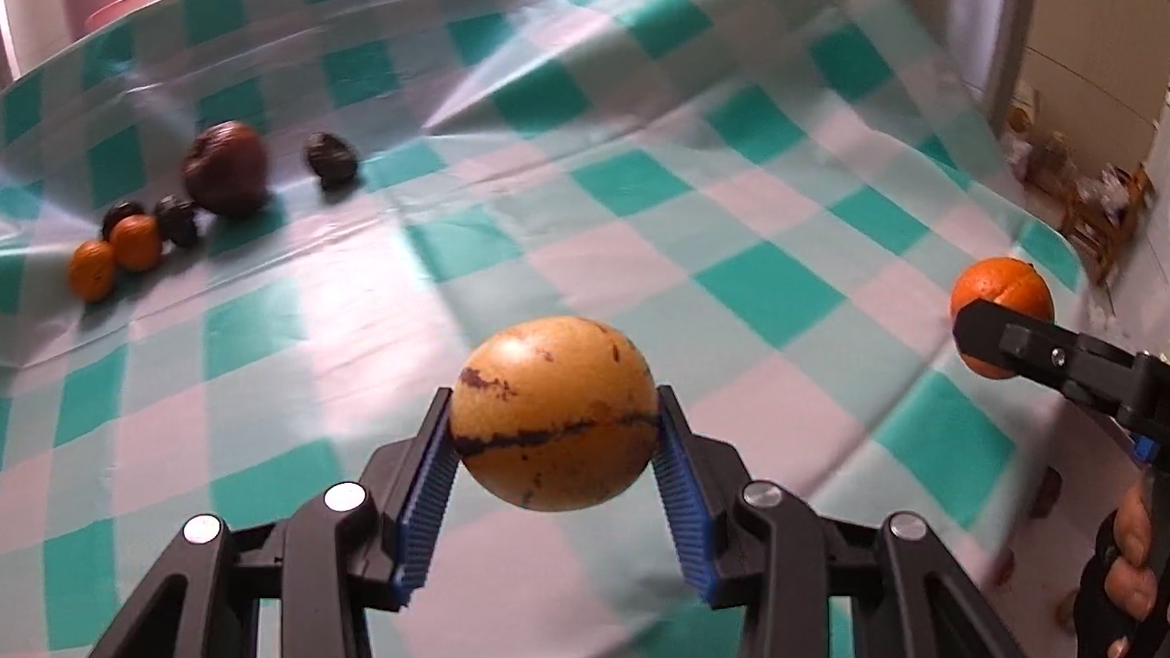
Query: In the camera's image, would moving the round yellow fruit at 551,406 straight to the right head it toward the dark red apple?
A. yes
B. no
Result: B
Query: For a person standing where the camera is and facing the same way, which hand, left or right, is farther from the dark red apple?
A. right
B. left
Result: A
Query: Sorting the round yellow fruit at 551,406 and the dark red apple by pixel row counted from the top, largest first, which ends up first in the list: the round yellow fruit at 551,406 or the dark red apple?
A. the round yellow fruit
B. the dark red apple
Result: A
